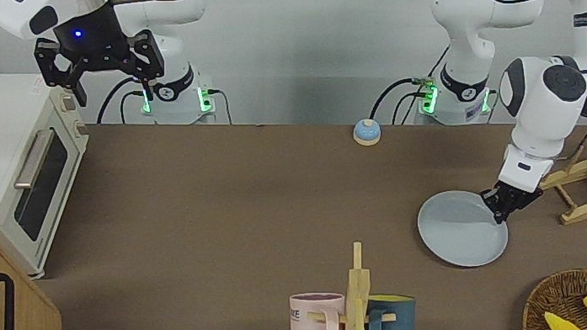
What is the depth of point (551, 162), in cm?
89.0
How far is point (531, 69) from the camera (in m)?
0.864
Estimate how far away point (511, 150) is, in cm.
90.7
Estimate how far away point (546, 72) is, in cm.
81.4
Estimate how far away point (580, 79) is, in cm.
80.7
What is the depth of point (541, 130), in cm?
84.1
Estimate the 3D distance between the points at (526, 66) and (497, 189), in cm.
23.5
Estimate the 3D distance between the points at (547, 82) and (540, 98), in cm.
2.6
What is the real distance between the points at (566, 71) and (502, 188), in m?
0.245
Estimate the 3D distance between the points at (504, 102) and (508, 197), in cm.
19.0
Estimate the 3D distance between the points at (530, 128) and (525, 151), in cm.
4.9
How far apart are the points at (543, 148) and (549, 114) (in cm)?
7.2
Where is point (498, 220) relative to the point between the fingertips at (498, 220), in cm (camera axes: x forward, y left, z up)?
-1.5, 0.5, 0.0
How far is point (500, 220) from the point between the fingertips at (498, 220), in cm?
2.0
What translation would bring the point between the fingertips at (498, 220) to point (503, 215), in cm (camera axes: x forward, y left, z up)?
-3.3, 0.3, 1.0
